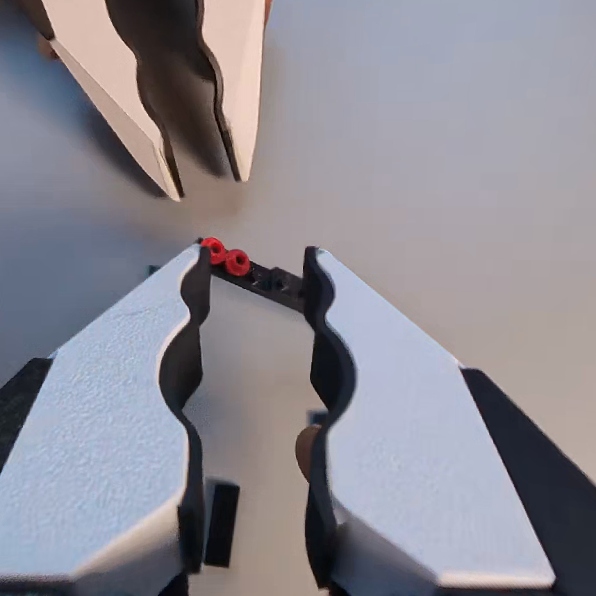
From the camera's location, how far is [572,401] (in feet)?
0.644

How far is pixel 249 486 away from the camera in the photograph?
179 mm

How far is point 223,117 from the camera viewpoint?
189 millimetres

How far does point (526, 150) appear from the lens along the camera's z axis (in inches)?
9.06

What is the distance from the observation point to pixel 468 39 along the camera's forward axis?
9.75 inches

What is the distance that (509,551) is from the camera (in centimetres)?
6.7

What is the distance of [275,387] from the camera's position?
19.1 centimetres

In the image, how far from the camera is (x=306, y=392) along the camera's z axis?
191 millimetres

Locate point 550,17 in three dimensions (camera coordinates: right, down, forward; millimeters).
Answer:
(109, -122, 255)

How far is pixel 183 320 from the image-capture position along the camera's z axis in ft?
0.338
